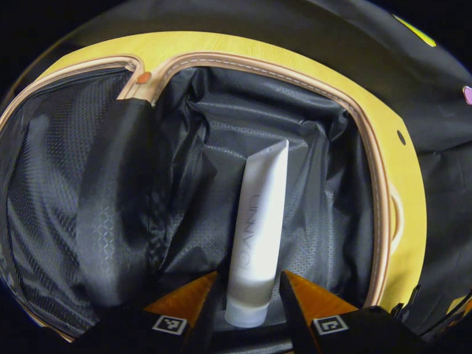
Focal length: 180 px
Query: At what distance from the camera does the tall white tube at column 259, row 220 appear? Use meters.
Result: 0.125
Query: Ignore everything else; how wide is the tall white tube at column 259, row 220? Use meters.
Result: 0.034
